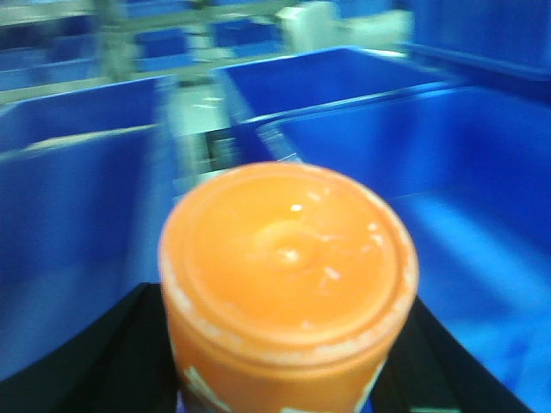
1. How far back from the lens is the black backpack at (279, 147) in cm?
I can't see the black backpack here.
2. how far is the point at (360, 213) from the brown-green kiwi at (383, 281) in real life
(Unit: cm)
I don't see the brown-green kiwi anywhere in the frame.
